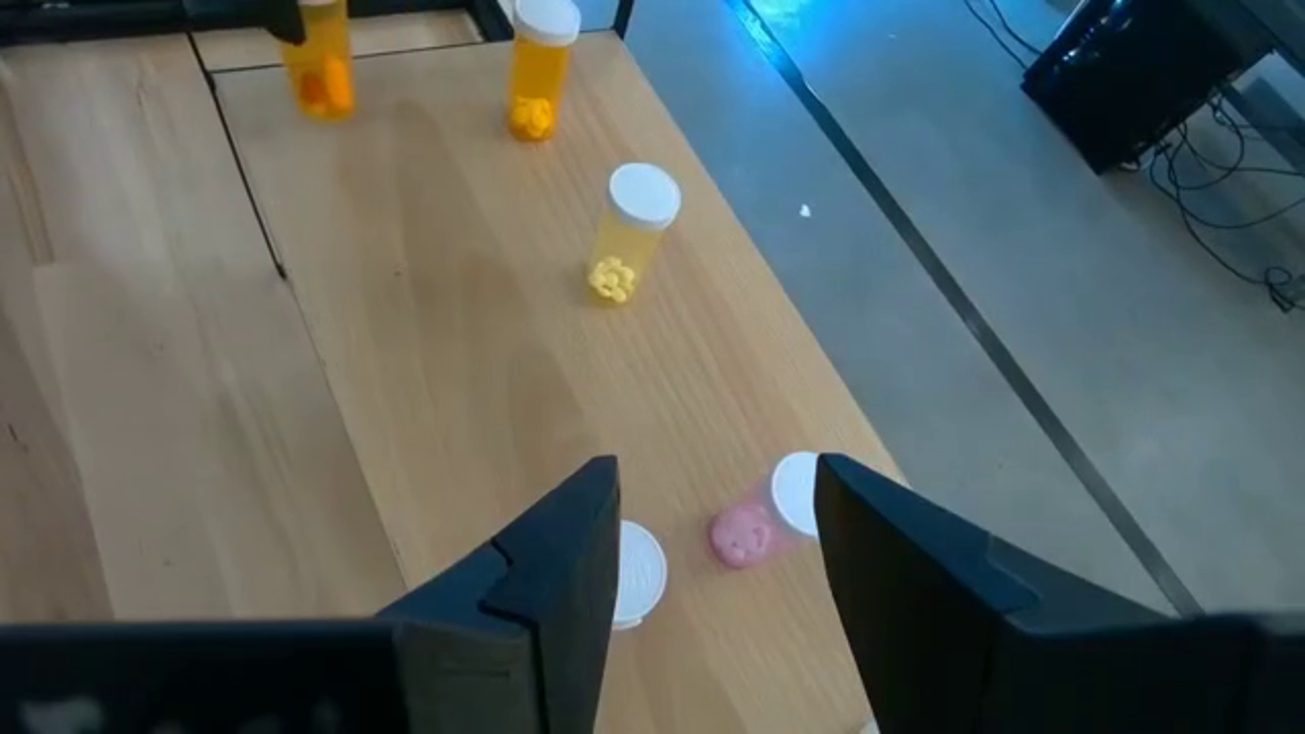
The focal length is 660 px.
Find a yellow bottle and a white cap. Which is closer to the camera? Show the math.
Yellow bottle: pixel (545, 39), depth ~ 26.4 cm
White cap: pixel (641, 186), depth ~ 23.4 cm
Depths: 23.4 < 26.4
Closer to the camera: white cap
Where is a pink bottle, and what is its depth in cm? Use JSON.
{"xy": [786, 518], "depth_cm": 19.2}
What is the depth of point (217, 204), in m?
0.41
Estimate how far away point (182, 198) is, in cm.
40.5
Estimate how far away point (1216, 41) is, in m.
1.90
